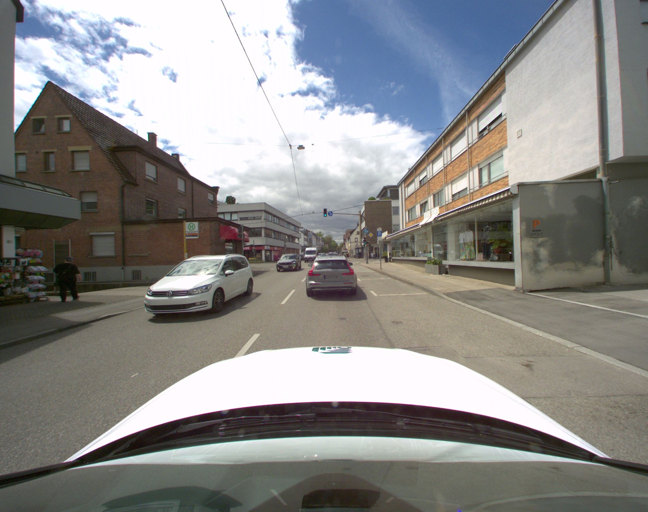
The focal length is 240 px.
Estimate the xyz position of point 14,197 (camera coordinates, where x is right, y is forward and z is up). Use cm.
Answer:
(-958, 740, 172)

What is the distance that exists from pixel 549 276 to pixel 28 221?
16938 mm

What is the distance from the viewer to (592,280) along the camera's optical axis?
25.0ft

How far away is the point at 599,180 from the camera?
759cm

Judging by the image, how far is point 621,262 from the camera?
7583 mm

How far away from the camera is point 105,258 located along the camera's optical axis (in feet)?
56.8

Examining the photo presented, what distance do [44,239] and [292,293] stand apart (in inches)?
818

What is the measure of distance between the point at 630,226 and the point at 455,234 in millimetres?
6158

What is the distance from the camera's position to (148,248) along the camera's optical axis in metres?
17.2

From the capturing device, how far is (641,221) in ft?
24.8

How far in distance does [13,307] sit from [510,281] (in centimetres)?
1621

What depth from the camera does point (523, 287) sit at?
25.2ft

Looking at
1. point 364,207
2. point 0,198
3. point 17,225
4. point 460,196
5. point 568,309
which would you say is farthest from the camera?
point 364,207

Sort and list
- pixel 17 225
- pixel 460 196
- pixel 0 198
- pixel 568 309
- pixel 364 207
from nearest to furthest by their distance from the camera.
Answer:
pixel 568 309
pixel 0 198
pixel 17 225
pixel 460 196
pixel 364 207

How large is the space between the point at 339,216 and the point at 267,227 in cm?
2672

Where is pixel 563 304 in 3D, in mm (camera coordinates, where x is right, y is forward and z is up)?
(5758, 5940, -1202)

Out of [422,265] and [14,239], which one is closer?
[14,239]

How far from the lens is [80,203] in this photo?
30.6 ft

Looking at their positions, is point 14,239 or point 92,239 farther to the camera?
point 92,239

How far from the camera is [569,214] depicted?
7.64 m

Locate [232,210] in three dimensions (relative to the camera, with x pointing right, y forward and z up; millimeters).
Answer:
(-20229, 51040, 9194)

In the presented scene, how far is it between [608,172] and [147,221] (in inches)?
922

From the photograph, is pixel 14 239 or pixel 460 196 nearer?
pixel 14 239
